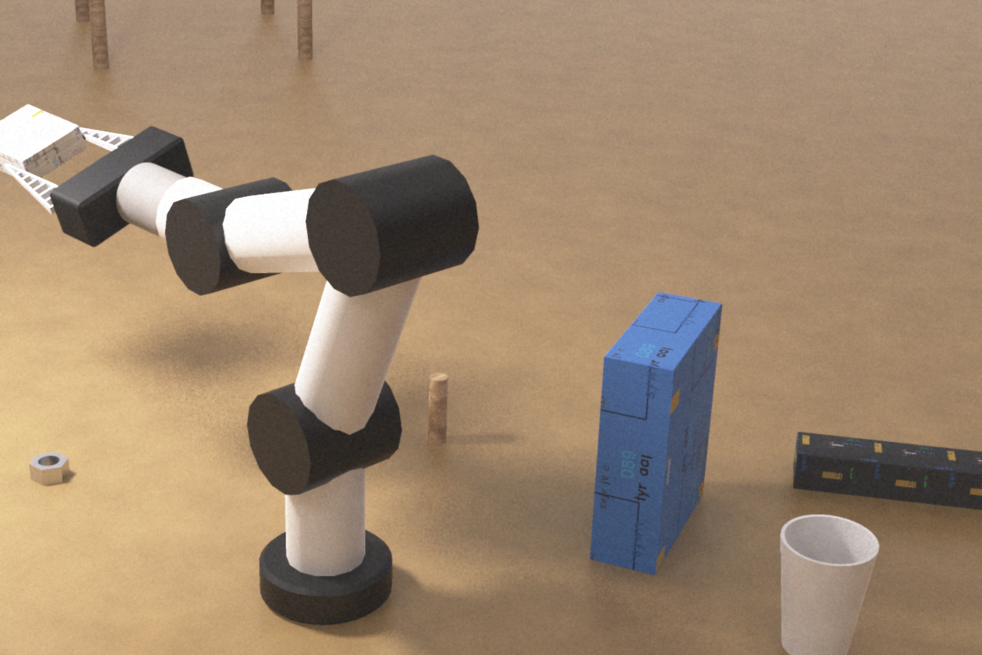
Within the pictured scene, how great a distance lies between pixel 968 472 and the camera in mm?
1503

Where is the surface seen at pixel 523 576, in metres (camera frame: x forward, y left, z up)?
(1.382, -0.029, -0.220)

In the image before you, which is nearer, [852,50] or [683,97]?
[683,97]

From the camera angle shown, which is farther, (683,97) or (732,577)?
(683,97)

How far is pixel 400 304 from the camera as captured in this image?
116.8 centimetres

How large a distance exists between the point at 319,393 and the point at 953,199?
1426mm

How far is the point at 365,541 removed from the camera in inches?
53.54

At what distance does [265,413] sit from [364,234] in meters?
0.230

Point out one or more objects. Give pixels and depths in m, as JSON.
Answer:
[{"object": "nut", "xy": [49, 468], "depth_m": 1.494}]

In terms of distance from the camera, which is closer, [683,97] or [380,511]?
[380,511]

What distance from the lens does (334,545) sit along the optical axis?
1298mm

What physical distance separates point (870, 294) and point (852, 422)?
373 mm

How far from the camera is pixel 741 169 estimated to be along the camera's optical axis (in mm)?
2455

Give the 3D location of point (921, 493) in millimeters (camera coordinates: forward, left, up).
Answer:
(1519, -417, -161)

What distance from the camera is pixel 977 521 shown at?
1495 mm

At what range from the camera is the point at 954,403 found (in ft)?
5.666

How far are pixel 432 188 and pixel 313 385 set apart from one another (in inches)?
7.86

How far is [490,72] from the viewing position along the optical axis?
293.9 centimetres
